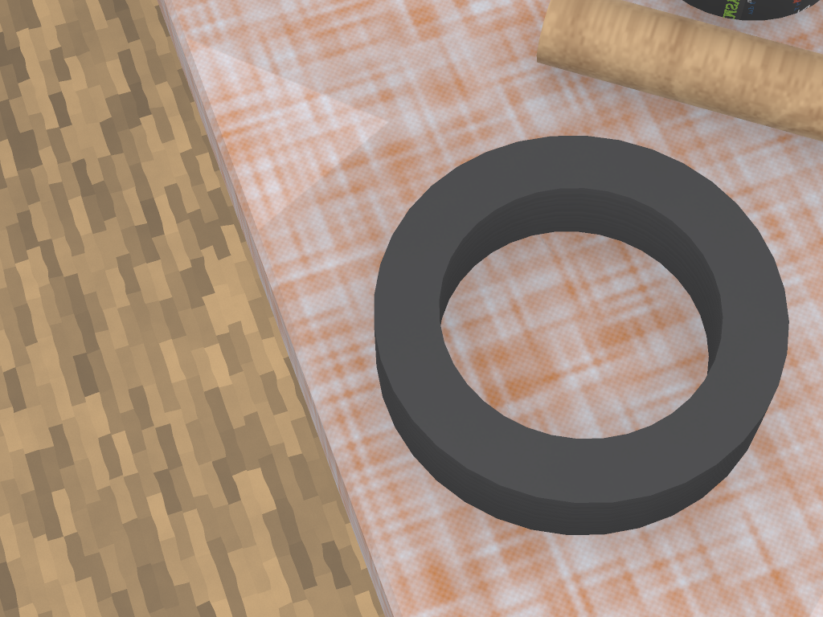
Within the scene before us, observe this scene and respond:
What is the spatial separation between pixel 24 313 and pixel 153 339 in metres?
0.104

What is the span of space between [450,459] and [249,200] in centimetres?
11.1

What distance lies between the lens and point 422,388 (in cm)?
42.0

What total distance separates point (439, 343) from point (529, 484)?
0.046m

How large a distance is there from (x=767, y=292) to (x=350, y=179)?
0.420 ft

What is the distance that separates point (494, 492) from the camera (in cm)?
41.3

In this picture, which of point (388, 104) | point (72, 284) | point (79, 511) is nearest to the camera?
point (388, 104)

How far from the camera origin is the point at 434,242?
1.445 ft

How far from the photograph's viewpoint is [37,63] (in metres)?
1.346

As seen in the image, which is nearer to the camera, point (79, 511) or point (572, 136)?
point (572, 136)

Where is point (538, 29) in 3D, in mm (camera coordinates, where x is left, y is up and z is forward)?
(-40, 88, 504)

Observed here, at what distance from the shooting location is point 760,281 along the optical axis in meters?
0.434

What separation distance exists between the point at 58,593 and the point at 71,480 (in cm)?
8.5

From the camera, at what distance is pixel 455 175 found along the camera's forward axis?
17.74 inches

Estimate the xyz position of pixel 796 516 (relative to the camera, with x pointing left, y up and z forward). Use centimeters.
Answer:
(-10.3, -5.5, 42.8)

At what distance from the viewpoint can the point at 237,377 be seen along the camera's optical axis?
3.967ft

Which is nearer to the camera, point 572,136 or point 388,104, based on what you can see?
point 572,136

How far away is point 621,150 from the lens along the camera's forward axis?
0.454m

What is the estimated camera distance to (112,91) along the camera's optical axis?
4.370 ft

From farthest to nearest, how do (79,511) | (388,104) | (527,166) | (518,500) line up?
(79,511), (388,104), (527,166), (518,500)

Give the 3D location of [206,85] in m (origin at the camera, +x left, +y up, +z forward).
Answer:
(0.063, 0.069, 0.495)

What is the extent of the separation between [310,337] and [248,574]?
71.2 cm
